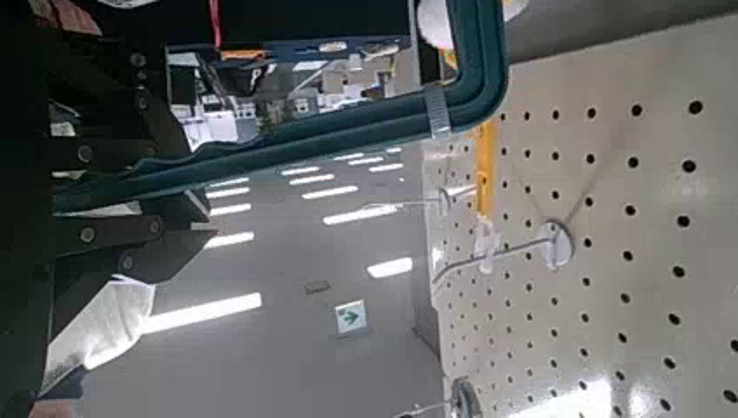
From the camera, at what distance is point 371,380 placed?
7.952 ft

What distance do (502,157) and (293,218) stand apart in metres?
4.06

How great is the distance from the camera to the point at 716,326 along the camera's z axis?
0.19m

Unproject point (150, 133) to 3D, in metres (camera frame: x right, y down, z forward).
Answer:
(-0.071, -0.026, 0.120)

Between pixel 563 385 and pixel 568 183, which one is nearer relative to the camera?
pixel 568 183

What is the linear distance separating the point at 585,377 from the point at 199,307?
328.2 centimetres

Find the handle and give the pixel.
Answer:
(348, 131)

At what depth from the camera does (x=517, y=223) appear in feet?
1.06

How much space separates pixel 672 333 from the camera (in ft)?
0.70

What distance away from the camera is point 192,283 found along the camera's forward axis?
11.119 feet

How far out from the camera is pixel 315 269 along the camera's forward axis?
137.51 inches

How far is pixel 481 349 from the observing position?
0.43 metres

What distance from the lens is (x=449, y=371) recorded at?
1.714ft

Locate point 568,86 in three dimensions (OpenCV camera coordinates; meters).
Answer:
(0.131, -0.085, 0.249)

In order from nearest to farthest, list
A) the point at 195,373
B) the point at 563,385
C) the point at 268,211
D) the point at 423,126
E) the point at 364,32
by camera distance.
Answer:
the point at 423,126
the point at 563,385
the point at 364,32
the point at 195,373
the point at 268,211

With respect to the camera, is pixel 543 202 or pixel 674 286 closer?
pixel 674 286

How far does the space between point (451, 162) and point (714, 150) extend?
0.799 feet

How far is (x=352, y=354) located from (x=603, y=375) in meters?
2.52
